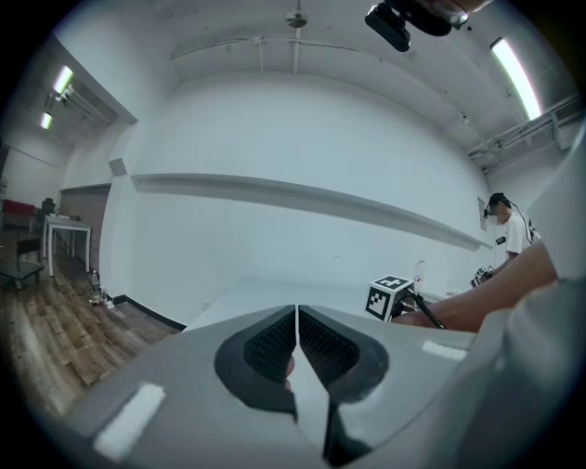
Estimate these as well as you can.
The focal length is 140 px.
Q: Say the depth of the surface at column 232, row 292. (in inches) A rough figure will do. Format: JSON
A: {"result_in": 25}
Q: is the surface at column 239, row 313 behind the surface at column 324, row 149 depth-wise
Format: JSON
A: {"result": false}
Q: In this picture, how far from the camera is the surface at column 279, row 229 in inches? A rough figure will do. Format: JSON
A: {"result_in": 43}
